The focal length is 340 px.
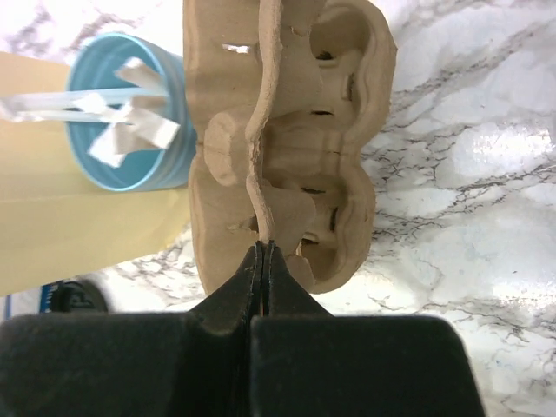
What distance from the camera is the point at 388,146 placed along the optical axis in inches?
12.01

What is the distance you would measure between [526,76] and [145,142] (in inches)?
10.92

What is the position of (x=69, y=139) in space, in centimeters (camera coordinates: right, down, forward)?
(-15.7, -5.3, 25.2)

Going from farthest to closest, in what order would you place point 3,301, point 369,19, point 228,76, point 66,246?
1. point 3,301
2. point 66,246
3. point 369,19
4. point 228,76

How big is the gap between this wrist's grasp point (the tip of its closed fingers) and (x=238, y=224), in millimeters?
69

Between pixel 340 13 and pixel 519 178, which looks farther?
pixel 519 178

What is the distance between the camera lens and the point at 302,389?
3.0 cm

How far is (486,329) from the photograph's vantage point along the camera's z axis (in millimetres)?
288

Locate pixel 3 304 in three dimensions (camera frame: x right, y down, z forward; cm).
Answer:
(-46.3, 15.7, 56.3)

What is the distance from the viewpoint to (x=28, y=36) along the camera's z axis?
1.651 feet

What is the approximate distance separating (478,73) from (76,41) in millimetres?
492

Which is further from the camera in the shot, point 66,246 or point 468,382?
point 66,246

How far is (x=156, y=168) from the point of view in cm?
21.9

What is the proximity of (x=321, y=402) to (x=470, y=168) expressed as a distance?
29.8 centimetres

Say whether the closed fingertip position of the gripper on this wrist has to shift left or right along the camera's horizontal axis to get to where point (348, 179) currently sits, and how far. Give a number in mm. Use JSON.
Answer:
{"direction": "right", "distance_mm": 54}

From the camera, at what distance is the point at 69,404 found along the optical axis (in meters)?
0.029

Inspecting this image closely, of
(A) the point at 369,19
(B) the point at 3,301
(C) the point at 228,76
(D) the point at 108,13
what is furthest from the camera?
(B) the point at 3,301

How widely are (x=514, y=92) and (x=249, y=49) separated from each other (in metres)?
0.209

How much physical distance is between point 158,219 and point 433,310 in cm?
28.0

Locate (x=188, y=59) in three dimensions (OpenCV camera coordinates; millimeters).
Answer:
(-52, -85, 192)

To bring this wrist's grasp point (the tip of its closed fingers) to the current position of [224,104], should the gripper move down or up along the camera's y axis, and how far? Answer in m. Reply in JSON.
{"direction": "up", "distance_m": 0.083}

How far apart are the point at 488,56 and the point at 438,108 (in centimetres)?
5.1

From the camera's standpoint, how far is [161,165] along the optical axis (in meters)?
0.220

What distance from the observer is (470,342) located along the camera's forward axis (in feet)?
0.966

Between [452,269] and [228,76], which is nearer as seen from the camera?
[228,76]

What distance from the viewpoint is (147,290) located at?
0.457 meters

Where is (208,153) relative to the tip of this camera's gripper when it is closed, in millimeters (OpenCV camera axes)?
(-30, -49, 26)
